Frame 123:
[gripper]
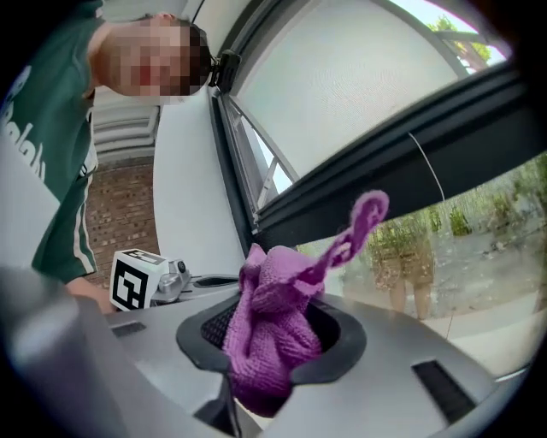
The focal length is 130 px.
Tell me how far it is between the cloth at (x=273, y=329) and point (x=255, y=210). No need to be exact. ~0.36m
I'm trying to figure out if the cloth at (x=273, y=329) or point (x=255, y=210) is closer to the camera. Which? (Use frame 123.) the cloth at (x=273, y=329)
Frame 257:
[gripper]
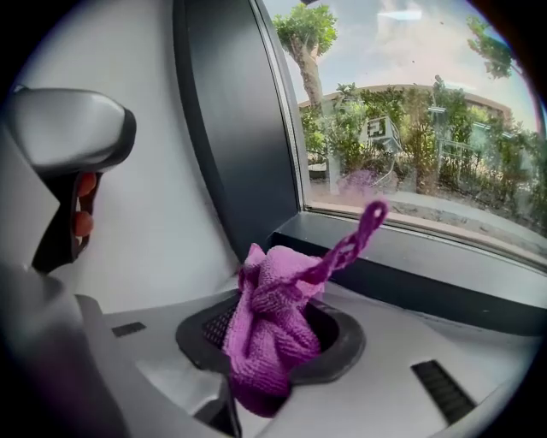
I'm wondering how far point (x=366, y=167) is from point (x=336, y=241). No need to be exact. ~0.12m
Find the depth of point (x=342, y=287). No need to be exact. ~0.14m
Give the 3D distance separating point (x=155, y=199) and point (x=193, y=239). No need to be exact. ~0.07m
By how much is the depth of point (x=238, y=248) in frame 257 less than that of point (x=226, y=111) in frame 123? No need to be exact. 0.27m
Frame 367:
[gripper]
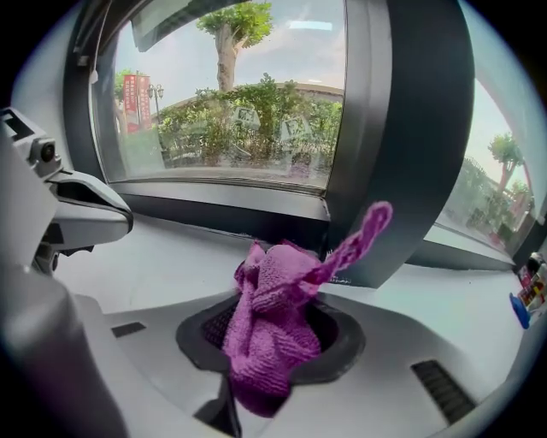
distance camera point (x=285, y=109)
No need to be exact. ~0.15m
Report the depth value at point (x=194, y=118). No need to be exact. ~0.18m
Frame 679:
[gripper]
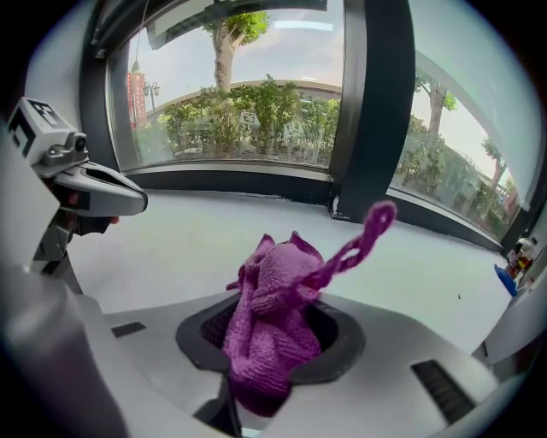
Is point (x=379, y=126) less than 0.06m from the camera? no
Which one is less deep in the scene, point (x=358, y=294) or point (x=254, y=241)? point (x=358, y=294)
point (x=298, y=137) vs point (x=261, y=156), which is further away point (x=261, y=156)
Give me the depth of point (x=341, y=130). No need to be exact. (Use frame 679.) ~0.19m
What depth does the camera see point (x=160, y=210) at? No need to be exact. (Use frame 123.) ~0.29m
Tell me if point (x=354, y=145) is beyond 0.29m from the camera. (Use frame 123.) no
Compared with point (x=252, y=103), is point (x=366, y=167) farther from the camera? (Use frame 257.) yes
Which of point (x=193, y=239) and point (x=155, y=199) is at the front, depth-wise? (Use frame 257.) point (x=155, y=199)
